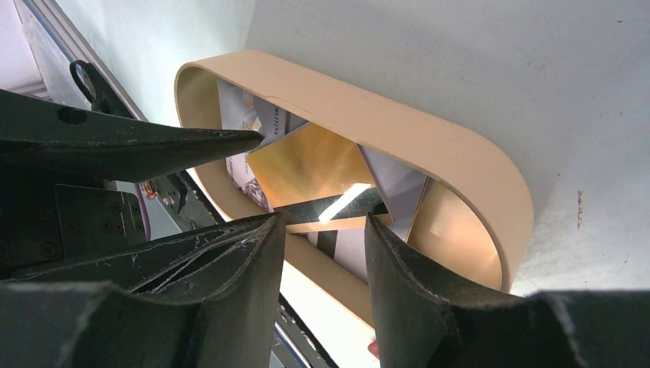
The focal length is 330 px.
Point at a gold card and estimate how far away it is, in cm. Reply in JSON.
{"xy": [310, 169], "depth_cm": 15.9}
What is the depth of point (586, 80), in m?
0.099
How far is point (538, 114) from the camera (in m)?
0.112
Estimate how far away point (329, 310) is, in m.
0.284
